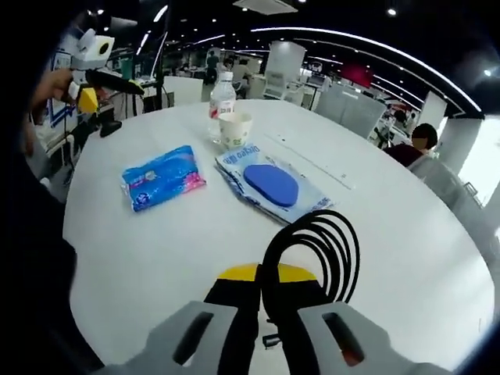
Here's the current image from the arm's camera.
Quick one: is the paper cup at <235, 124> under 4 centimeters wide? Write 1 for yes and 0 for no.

0

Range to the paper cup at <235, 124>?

31.1 centimeters.

